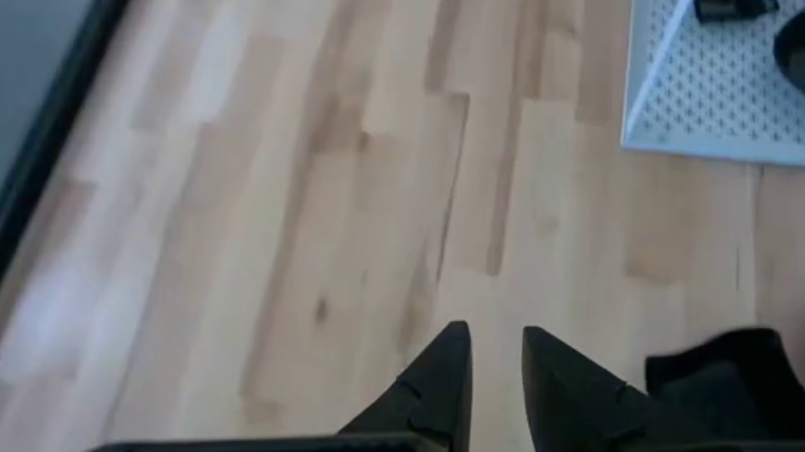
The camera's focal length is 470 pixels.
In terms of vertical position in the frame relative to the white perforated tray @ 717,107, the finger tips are further down.
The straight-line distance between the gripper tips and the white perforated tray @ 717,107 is 0.352 meters.
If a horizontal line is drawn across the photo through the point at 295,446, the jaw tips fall above it.
